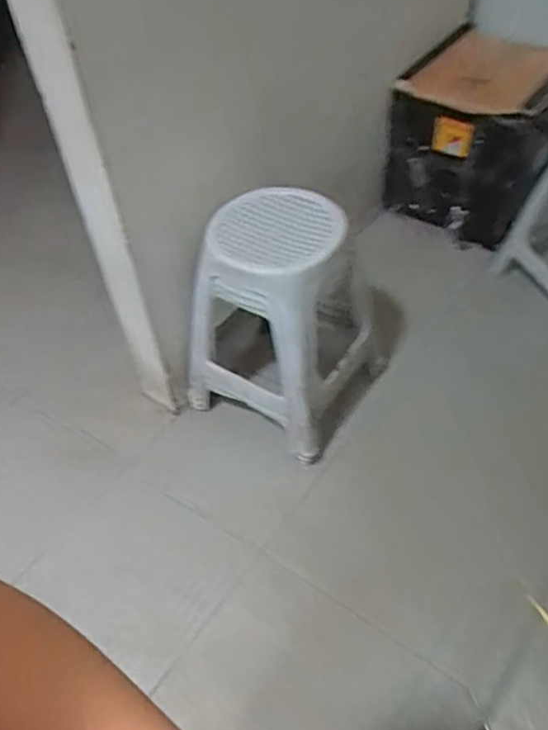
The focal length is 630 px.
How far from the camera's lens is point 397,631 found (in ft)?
3.670

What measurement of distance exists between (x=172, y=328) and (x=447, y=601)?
785 mm

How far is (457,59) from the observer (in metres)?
1.676

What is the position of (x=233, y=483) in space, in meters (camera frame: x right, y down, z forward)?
(-0.093, 0.274, 1.431)

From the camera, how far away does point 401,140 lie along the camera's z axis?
1.735 metres

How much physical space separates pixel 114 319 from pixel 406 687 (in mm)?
997

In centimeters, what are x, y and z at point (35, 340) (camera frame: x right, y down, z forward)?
(-68.8, -6.9, 179.7)

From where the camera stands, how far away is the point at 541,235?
67.67 inches

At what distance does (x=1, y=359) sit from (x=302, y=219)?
1.165 m

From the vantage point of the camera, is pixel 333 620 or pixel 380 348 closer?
pixel 333 620

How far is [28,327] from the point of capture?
6.084 feet

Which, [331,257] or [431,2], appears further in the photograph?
[431,2]

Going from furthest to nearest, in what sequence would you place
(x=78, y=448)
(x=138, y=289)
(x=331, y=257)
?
(x=78, y=448), (x=138, y=289), (x=331, y=257)

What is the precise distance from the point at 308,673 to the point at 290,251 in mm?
767

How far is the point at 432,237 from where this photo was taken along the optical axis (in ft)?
6.077

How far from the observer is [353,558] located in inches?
48.33

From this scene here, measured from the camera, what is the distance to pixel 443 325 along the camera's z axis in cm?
167.5

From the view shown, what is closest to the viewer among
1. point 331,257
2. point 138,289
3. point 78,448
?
point 331,257

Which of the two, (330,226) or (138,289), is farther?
(138,289)

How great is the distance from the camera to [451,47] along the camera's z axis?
5.620 ft

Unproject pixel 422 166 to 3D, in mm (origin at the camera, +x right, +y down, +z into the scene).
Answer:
(401, -535, 1728)

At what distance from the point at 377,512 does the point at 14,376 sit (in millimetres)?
1149

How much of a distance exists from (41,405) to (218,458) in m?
0.515
